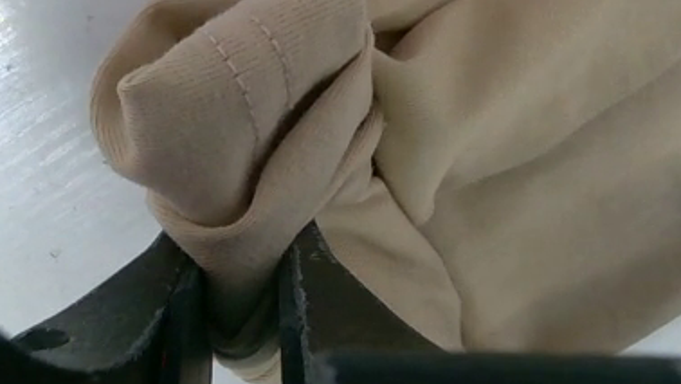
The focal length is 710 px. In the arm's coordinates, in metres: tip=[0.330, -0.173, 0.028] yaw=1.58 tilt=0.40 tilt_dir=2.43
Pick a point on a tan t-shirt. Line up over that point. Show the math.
Tan t-shirt: pixel (575, 51)
Where the gripper would land: (236, 162)
Offset right in the image: about 0.075 m
Offset up in the image: about 0.025 m
Image right, in the arm's axes = (cos(yaw), sin(yaw)) = (cos(1.58), sin(1.58)) = (-0.009, 1.000)
Image up, in the arm's axes = (-sin(yaw), cos(yaw)) = (-1.000, -0.009)
Move = offset right * image right + offset up * image up = 0.075 * (-0.009, 1.000) + 0.025 * (-1.000, -0.009) = (-0.026, 0.075) m
Target = tip + move = (0.330, -0.173) + (-0.026, 0.075) = (0.304, -0.098) m
Length of the move = sqrt((-0.026)^2 + 0.075^2) = 0.079 m
Lined up already (within 0.02 m)? 0.079 >= 0.02, so no
